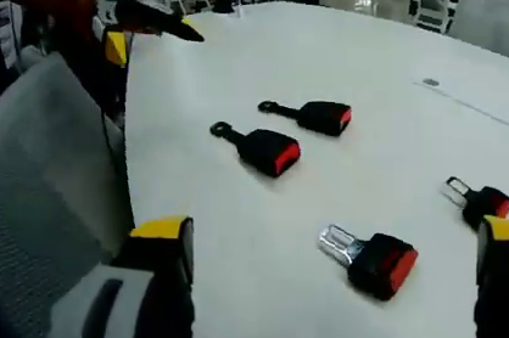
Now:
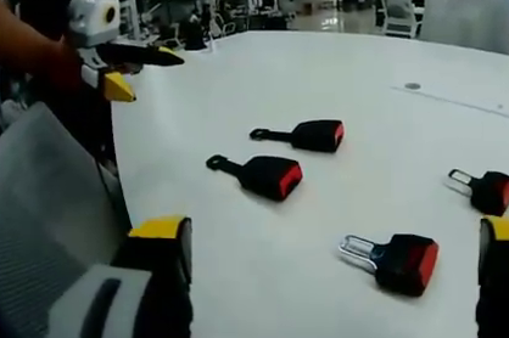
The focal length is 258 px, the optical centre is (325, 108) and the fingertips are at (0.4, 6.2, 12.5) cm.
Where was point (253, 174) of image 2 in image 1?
[252, 146]
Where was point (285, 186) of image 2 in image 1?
[281, 163]
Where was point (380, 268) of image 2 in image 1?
[355, 264]
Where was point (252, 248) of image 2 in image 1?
[240, 222]
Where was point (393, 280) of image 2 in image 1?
[365, 279]
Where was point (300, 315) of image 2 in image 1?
[271, 298]
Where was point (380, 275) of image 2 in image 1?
[353, 272]
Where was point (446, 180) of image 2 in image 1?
[443, 187]
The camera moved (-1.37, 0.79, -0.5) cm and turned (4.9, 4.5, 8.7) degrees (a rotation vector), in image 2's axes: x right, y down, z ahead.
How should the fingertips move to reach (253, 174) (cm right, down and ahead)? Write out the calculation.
Same point in image 1: (252, 146)
Lens distortion: too large to triangulate
Estimated depth ≈ 29.2 cm
Right of the camera ≈ -8.5 cm
Down from the camera ≈ 7.9 cm
Offset = (right, down, depth) - fingertips = (-8.5, 7.9, 29.2) - (0.4, 6.2, 12.5) = (-8.9, 1.7, 16.7) cm
Would closing now pinch that exact spot? no
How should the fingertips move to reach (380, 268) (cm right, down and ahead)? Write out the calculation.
Same point in image 1: (355, 264)
Lens distortion: too large to triangulate
Estimated depth ≈ 17.5 cm
Right of the camera ≈ 4.5 cm
Down from the camera ≈ 12.9 cm
Offset = (right, down, depth) - fingertips = (4.5, 12.9, 17.5) - (0.4, 6.2, 12.5) = (4.1, 6.7, 5.0) cm
Would closing now pinch that exact spot? no
